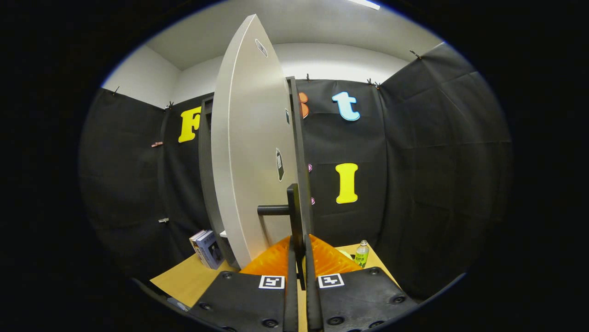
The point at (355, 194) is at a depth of 40.7 in.
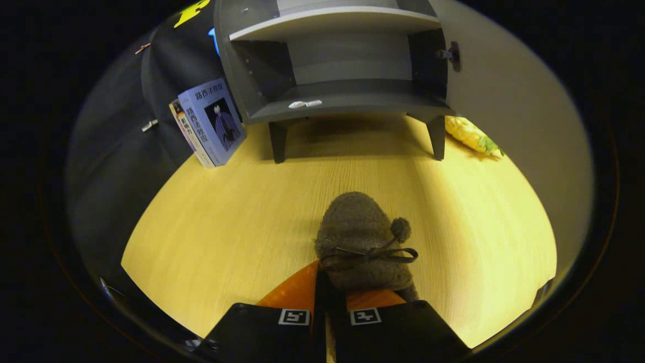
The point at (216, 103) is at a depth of 14.7 in.
